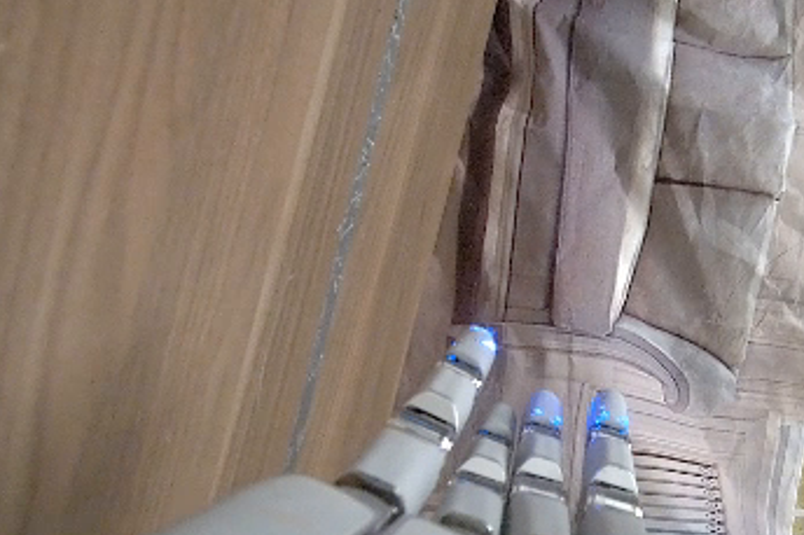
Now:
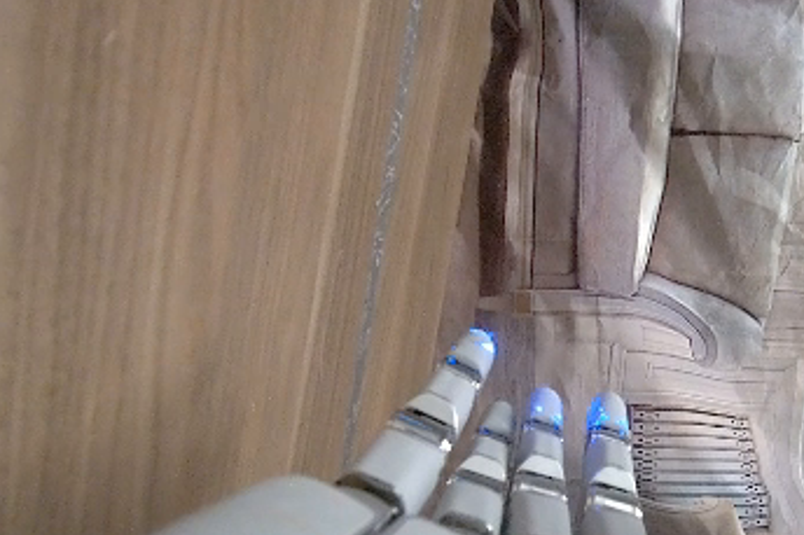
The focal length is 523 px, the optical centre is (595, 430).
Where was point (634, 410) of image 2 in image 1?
hidden
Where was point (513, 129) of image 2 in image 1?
[496, 162]
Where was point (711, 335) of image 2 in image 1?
[684, 381]
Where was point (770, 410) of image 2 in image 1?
[739, 460]
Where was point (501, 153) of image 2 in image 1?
[484, 184]
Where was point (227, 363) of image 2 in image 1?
[137, 393]
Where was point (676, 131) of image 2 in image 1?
[660, 179]
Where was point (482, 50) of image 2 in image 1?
[471, 82]
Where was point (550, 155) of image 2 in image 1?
[532, 190]
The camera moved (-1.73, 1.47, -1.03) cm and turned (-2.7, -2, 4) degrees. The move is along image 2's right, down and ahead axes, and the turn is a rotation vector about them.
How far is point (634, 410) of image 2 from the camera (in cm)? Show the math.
Match in image 1: hidden, so can't triangulate
Depth by eye ≈ 58.8 cm
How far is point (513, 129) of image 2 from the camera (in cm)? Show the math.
Match in image 1: (496, 162)
Lens distortion: small, but non-square pixels can throw off triangulation
Depth by eye ≈ 58.3 cm
